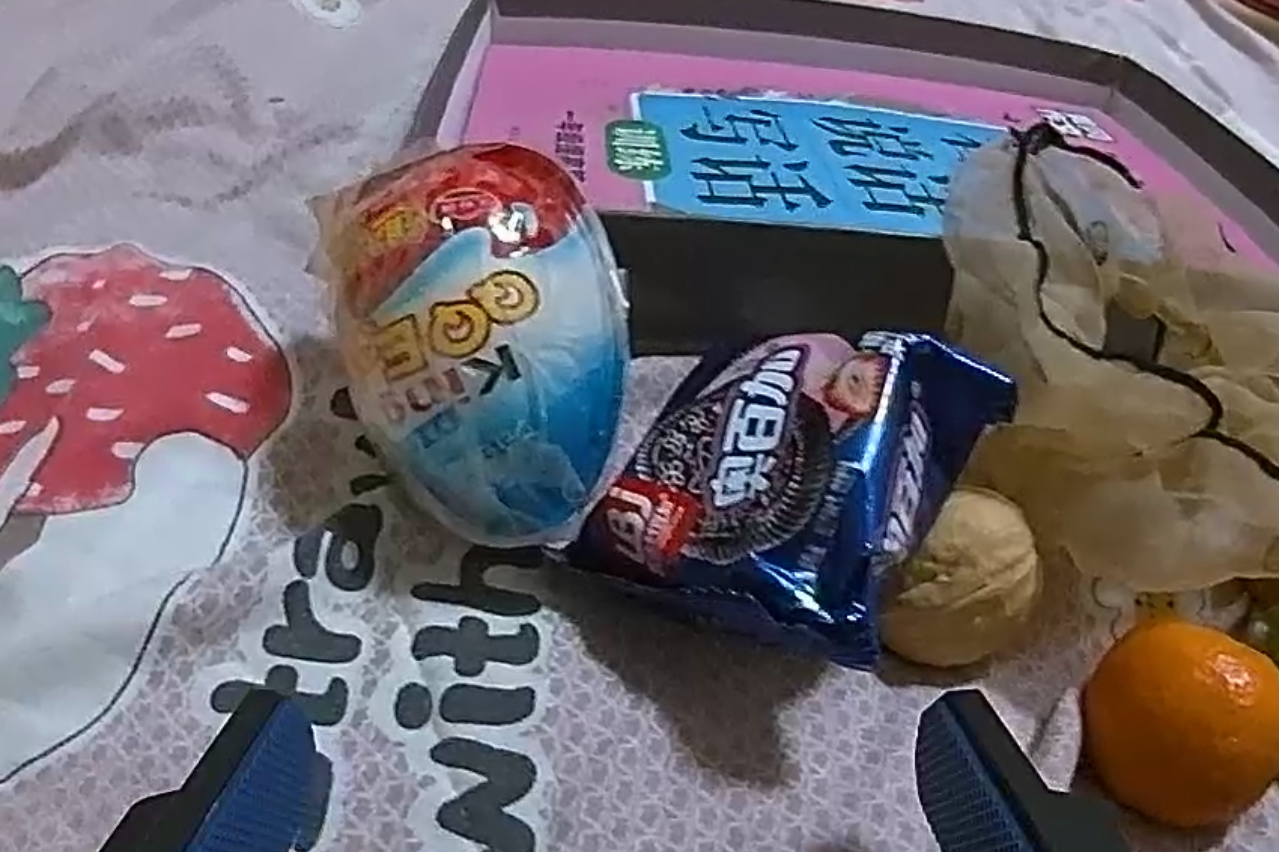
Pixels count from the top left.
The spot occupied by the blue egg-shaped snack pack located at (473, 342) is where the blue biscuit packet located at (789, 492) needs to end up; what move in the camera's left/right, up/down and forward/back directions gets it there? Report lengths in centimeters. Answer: left 4.9 cm, then up 2.3 cm, then back 0.1 cm
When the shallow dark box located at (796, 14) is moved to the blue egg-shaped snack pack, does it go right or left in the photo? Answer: left
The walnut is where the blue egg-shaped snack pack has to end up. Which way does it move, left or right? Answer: right
